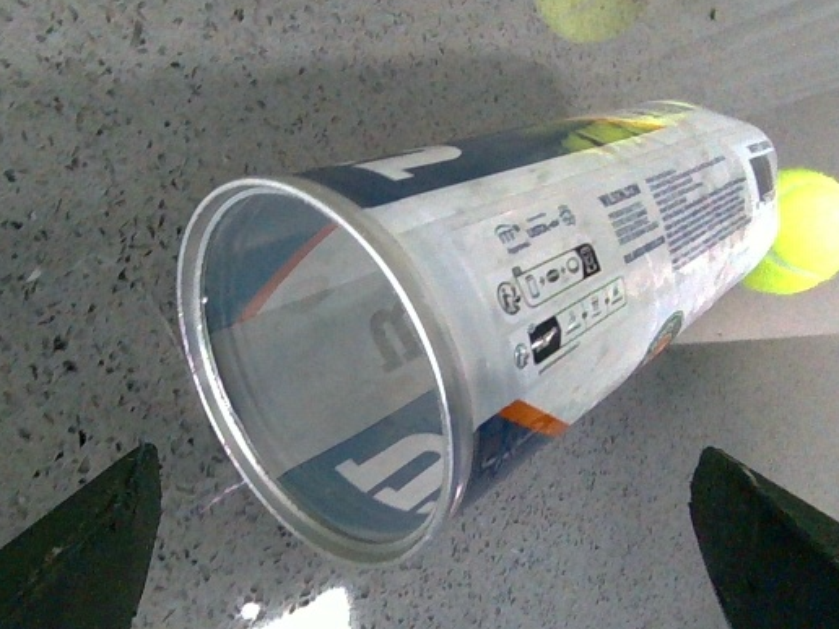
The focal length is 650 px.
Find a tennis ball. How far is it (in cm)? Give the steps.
Location: (813, 246)
Opposite edges: (790, 293), (828, 177)
Span in the image = sqrt((828 - 790)^2 + (293 - 177)^2) = 122 px
Real span ≈ 6.3 cm
Depth = focal length * real span / span in the image = 650 * 6.3 / 122 = 33.6 cm
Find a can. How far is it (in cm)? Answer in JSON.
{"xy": [387, 270], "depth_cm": 9.5}
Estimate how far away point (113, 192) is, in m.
0.13
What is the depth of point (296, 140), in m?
0.17
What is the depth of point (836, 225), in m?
0.32
